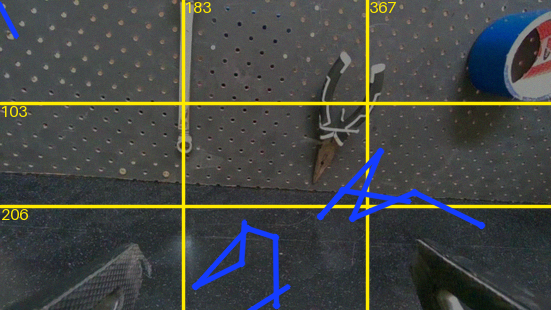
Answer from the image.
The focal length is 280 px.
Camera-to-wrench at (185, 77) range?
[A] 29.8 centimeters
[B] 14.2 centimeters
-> A
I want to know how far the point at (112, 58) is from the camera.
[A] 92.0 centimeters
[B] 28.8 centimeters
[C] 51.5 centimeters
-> B
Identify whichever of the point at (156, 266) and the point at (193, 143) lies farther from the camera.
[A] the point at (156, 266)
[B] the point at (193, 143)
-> B
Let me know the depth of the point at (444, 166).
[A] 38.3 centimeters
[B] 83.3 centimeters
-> A
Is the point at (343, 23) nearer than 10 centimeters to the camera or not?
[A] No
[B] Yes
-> A
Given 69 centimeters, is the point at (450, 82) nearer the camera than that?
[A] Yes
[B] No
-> A
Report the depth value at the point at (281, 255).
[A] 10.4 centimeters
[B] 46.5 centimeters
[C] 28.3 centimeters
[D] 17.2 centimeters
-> C
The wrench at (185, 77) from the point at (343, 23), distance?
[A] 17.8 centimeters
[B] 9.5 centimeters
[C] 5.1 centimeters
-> A
